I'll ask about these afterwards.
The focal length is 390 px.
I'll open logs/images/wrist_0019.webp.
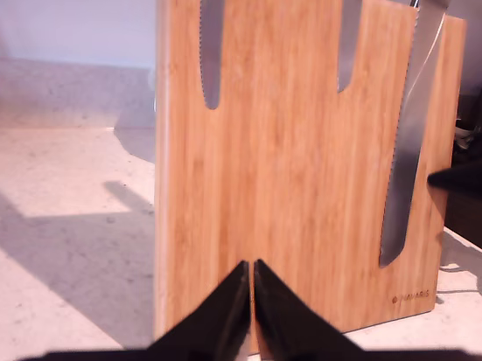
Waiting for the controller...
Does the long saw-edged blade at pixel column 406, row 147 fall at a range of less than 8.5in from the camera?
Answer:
no
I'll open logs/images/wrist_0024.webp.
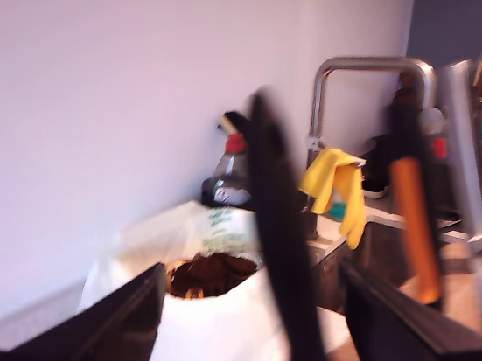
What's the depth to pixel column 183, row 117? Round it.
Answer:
about 25in
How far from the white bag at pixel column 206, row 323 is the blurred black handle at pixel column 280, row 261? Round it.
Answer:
about 11in
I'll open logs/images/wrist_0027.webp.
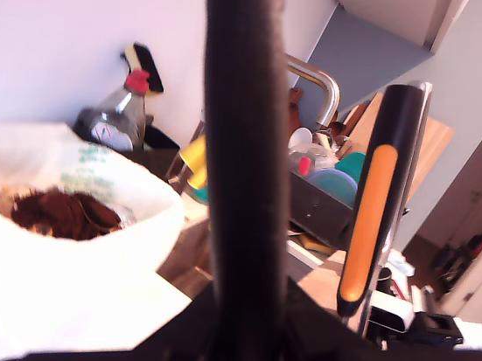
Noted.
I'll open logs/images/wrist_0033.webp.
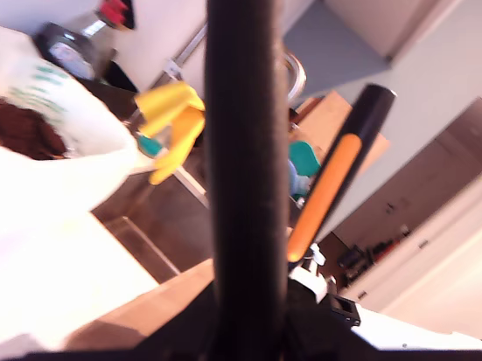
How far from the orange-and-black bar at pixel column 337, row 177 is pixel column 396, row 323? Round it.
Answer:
about 15in
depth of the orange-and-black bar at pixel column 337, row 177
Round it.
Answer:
about 9in
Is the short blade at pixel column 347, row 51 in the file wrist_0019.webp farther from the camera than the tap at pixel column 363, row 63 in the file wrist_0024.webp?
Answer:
no
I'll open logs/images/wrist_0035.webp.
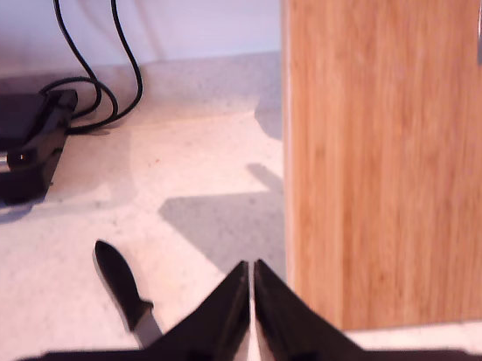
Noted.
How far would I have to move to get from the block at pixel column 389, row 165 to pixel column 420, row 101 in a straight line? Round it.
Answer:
about 2in
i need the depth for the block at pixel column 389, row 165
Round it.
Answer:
about 11in
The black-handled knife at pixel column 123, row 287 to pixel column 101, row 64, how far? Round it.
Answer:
about 17in
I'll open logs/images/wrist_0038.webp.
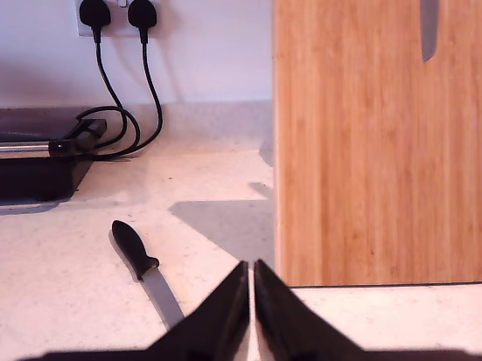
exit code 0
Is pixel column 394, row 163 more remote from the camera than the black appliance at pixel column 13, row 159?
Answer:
no
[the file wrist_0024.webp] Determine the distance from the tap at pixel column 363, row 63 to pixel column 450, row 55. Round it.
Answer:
about 40in
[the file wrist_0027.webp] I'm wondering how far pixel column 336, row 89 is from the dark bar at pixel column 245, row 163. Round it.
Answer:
about 26in
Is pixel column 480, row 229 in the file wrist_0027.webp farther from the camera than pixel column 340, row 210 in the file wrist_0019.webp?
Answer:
yes
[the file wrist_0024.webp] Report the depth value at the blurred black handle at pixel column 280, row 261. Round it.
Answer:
about 5in
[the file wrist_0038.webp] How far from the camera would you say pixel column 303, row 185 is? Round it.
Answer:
about 14in
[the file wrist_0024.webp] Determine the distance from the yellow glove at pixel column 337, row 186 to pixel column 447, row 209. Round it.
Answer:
about 14in
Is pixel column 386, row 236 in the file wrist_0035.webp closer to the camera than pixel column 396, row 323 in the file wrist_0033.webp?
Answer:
yes
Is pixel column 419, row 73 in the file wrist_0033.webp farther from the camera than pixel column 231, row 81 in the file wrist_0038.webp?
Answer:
yes
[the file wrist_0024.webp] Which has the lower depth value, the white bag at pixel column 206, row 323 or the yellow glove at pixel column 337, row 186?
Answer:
the white bag
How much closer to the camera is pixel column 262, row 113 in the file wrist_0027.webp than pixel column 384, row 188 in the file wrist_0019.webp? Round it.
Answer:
11in
